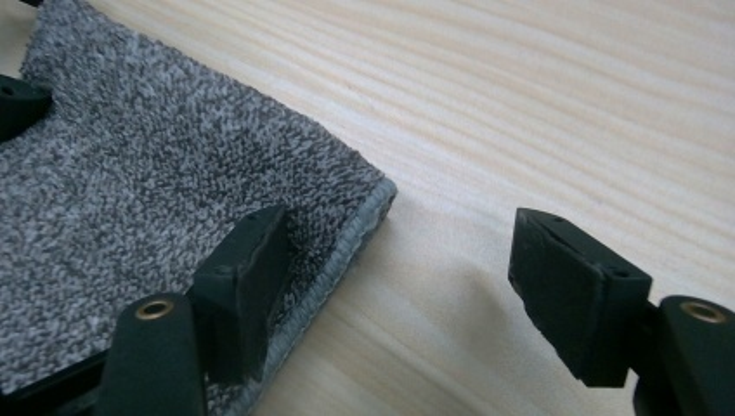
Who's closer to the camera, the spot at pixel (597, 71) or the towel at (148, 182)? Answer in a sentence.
Between the spot at pixel (597, 71) and the towel at (148, 182), the one that comes first in depth is the towel at (148, 182).

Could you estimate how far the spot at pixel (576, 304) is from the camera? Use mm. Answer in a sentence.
The range from the camera to the spot at pixel (576, 304) is 70 mm.

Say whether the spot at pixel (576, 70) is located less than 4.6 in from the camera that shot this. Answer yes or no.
no

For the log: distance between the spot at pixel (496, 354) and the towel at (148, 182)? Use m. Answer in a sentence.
The distance separating the spot at pixel (496, 354) and the towel at (148, 182) is roughly 0.111 m.

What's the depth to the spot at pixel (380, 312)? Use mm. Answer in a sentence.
Looking through the camera, the spot at pixel (380, 312) is about 113 mm away.

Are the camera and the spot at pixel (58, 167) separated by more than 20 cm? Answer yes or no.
no

